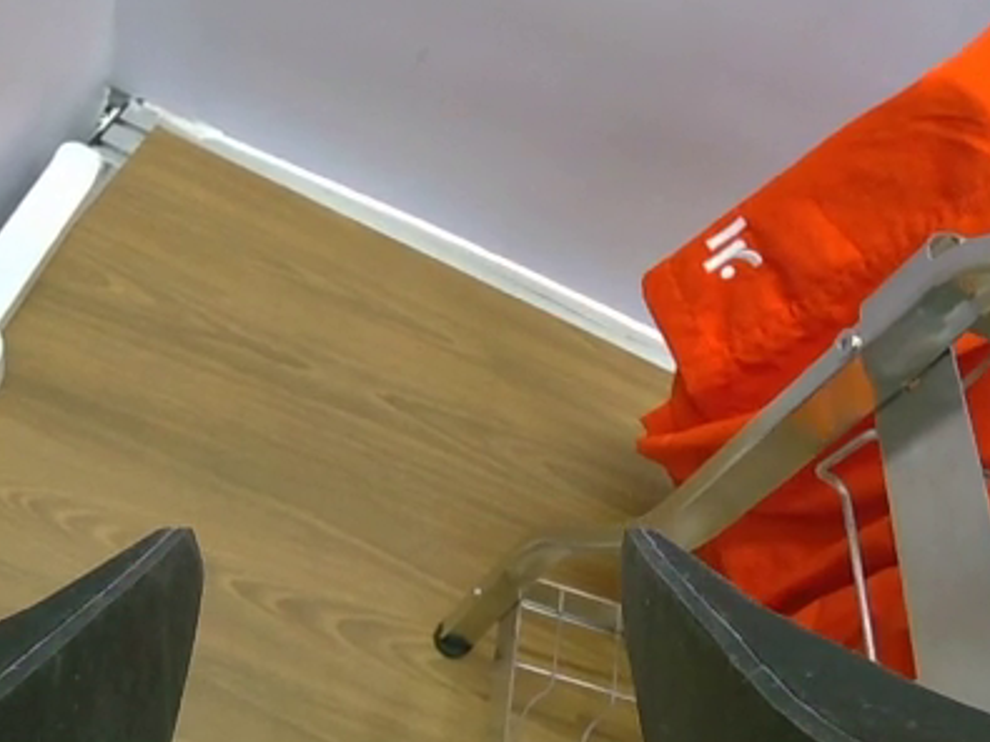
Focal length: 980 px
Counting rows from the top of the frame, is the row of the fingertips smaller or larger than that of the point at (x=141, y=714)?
smaller
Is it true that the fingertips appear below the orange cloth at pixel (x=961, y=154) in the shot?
yes
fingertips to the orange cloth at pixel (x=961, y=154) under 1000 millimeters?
yes
